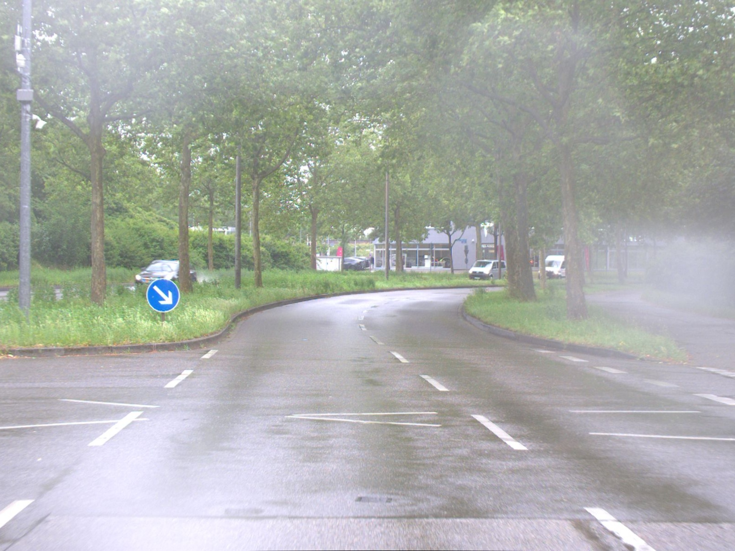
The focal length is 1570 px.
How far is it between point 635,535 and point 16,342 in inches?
704

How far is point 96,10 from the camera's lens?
32.8 meters

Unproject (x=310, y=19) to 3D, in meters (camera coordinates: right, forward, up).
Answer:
(-1.38, 38.30, 6.21)

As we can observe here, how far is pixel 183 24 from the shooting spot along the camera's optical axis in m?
32.8

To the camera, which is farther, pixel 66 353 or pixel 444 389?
pixel 66 353

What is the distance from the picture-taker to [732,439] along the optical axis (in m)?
13.9

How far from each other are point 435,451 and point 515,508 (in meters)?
2.82

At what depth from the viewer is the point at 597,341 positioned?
30223 millimetres

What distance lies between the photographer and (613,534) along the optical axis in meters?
8.88

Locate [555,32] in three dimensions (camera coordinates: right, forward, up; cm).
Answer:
(386, 3227, 496)

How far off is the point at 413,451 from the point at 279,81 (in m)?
30.0

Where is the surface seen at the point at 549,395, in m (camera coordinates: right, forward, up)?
(2.09, 18.07, -1.37)

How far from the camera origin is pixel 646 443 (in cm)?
1342

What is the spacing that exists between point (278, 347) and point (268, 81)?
15.1 meters

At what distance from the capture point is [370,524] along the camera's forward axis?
904cm

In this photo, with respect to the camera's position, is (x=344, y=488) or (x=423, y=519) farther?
(x=344, y=488)

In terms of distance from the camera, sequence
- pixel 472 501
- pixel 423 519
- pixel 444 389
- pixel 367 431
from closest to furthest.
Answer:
pixel 423 519
pixel 472 501
pixel 367 431
pixel 444 389

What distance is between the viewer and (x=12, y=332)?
2566 cm

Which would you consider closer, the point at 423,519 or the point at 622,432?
the point at 423,519

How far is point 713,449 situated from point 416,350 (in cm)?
1419

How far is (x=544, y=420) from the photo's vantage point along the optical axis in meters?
15.3

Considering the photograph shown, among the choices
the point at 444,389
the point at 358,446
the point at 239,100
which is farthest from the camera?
the point at 239,100

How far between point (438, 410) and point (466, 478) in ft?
16.1
